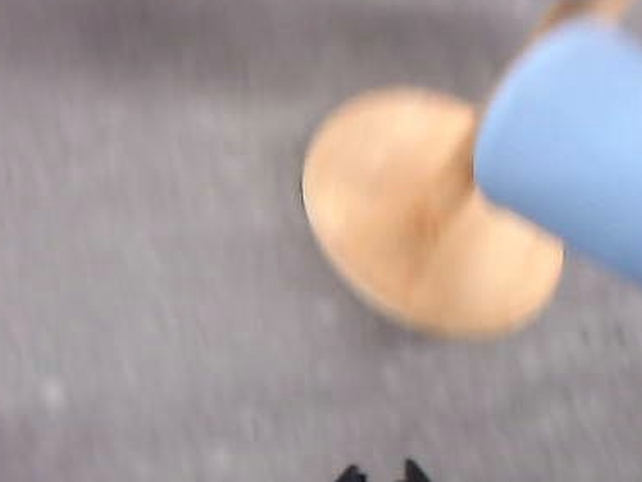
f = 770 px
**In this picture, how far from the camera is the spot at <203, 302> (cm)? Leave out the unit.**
35.2

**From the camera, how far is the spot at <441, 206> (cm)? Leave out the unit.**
40.1

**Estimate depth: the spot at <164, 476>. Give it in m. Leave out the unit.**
0.305

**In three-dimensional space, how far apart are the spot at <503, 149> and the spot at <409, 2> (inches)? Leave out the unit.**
10.3

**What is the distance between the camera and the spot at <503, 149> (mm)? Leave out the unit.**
281

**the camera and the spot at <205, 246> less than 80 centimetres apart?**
yes

